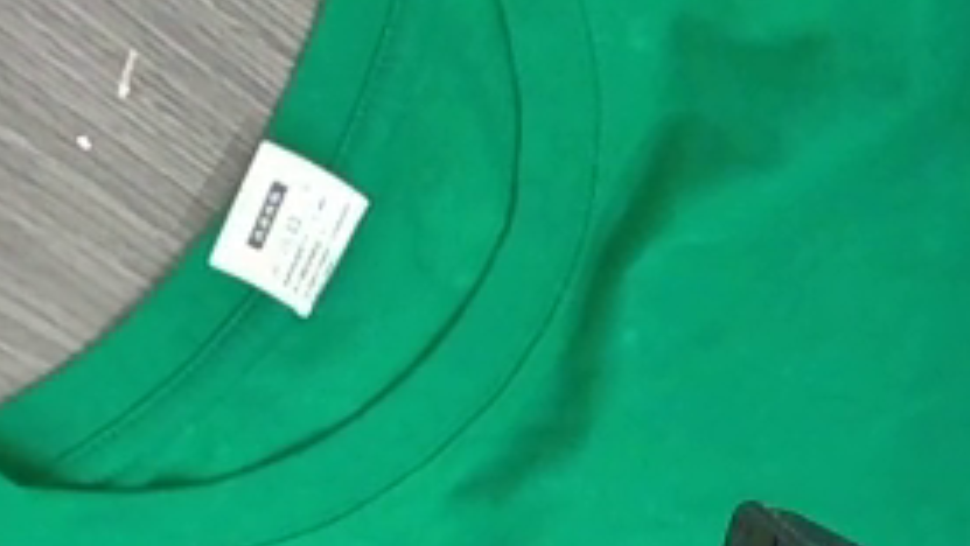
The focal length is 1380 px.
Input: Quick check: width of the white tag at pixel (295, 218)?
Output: 2.8cm
